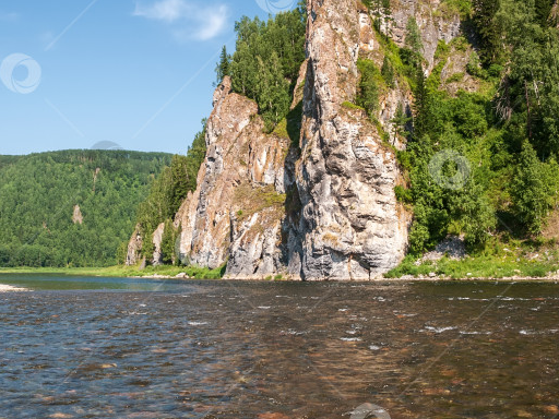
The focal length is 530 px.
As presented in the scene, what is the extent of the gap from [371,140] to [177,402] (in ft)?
213

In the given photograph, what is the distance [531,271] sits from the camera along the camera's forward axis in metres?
58.2

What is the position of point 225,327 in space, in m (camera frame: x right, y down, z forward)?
(-2.80, 6.06, 27.48)

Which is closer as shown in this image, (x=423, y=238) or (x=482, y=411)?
(x=482, y=411)

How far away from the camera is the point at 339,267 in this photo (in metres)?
73.7

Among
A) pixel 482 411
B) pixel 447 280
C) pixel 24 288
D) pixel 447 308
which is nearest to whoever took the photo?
pixel 482 411

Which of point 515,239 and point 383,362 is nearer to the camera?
point 383,362

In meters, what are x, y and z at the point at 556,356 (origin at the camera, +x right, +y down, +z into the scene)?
(9.18, 4.85, 18.28)

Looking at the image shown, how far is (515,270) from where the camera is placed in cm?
5974

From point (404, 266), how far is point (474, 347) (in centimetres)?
5020

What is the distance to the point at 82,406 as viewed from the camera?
44.2 feet

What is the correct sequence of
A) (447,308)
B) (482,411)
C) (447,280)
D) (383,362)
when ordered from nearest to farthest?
(482,411), (383,362), (447,308), (447,280)

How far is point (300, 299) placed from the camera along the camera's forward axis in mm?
44106

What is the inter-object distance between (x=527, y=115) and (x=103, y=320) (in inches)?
2652

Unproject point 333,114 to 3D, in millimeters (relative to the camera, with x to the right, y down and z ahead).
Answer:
(7872, -14036, 77249)

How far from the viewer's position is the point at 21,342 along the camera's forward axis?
24.0 m

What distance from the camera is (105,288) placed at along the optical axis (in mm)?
72132

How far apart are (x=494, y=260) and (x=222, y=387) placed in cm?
5565

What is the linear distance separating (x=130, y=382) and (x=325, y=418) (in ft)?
21.9

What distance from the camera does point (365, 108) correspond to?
256 feet

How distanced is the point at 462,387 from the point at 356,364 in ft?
12.7

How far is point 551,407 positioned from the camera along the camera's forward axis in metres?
12.7

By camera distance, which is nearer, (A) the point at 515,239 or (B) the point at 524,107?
(A) the point at 515,239
